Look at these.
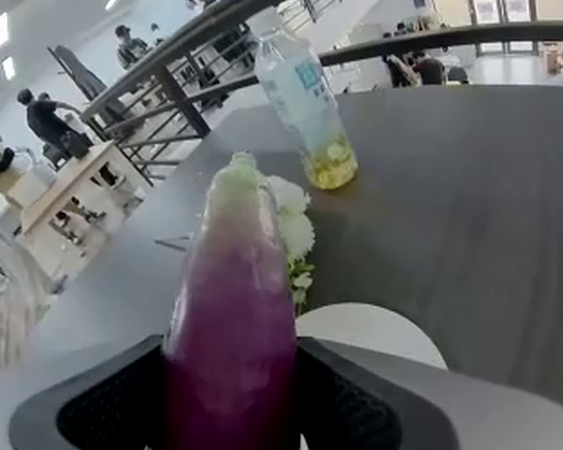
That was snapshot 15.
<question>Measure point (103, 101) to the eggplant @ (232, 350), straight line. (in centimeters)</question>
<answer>183.3 centimeters</answer>
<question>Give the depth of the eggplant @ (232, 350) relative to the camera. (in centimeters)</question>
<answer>8.3 centimeters</answer>
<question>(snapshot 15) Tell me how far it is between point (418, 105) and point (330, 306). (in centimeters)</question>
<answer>33.3 centimeters</answer>
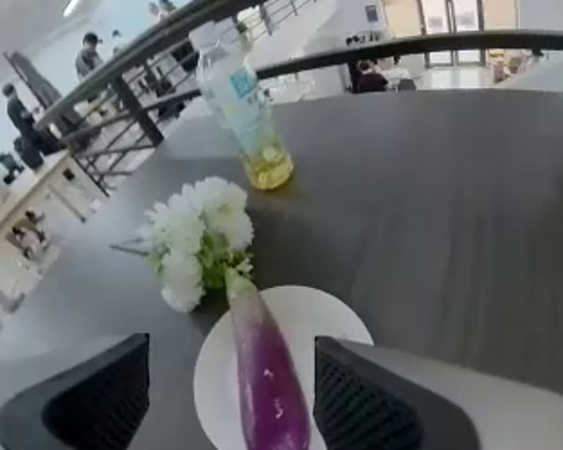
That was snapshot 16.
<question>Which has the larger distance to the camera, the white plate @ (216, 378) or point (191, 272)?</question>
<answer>Point (191, 272)</answer>
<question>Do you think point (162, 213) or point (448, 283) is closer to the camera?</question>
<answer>Point (448, 283)</answer>
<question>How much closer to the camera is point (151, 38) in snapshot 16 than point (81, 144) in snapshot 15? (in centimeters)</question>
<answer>107.5 centimeters</answer>
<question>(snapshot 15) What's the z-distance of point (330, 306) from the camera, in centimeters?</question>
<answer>23.1 centimeters</answer>
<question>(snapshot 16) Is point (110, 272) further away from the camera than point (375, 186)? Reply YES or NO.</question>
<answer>YES</answer>
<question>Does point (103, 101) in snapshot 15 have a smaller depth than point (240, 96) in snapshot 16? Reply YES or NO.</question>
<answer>NO</answer>
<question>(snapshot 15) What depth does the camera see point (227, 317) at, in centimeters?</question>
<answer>8.7 centimeters</answer>
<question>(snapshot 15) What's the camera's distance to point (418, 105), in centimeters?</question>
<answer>38.1 centimeters</answer>
